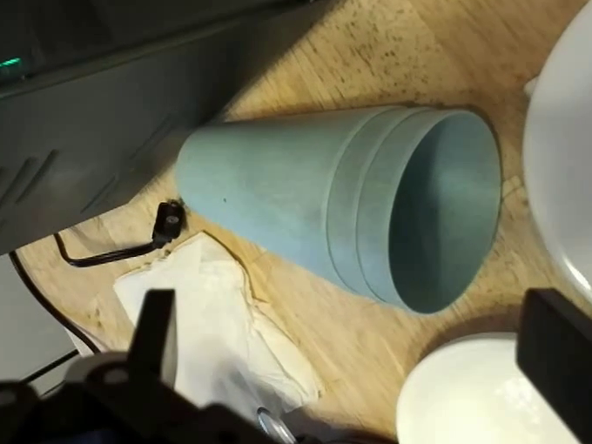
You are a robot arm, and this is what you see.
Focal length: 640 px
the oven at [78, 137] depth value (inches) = 10.7
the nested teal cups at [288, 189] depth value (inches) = 11.3
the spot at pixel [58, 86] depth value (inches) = 8.4
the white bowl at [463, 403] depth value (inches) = 14.0
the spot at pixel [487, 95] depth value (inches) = 12.0
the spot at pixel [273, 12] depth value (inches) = 11.0
